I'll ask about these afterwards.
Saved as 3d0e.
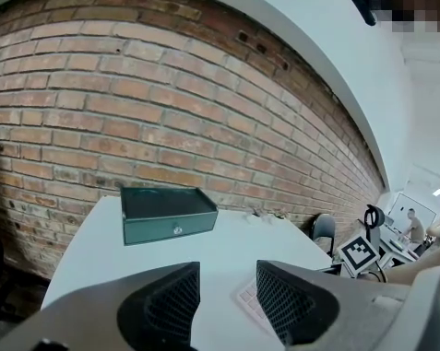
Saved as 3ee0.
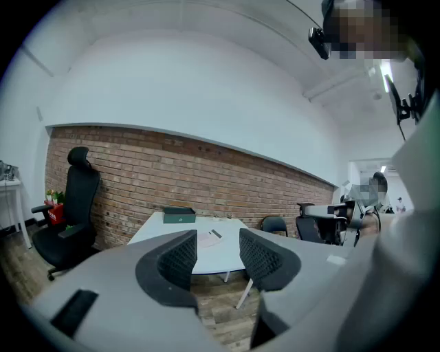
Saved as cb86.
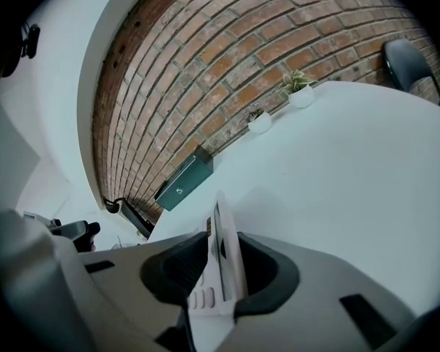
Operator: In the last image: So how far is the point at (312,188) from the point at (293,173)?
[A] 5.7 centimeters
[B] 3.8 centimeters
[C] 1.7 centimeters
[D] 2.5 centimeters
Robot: B
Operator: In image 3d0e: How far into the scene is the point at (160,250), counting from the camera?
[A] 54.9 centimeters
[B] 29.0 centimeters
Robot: B
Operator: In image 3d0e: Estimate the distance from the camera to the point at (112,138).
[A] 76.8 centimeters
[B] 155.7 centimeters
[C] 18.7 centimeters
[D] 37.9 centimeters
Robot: D
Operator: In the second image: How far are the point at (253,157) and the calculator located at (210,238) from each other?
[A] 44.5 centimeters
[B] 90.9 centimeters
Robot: B
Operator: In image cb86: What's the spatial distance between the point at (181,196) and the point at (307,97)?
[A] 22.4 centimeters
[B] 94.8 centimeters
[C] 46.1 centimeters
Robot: C
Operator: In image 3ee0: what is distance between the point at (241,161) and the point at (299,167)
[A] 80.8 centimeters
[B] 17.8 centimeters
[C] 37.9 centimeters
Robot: A
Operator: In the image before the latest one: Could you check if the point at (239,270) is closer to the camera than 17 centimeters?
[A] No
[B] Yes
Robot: A
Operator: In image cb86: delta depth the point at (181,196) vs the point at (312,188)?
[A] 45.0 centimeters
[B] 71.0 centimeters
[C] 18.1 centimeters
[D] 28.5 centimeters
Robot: D
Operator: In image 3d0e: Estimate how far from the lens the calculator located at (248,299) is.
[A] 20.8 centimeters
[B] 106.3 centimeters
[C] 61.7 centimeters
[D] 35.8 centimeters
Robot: A
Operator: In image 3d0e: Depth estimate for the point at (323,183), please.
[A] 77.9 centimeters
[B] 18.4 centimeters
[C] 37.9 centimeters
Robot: A
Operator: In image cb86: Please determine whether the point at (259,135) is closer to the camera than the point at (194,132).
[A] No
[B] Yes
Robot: B
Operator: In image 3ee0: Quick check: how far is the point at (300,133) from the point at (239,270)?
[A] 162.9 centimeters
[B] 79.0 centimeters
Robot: A
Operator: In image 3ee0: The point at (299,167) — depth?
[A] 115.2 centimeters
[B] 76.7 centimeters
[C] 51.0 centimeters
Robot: A
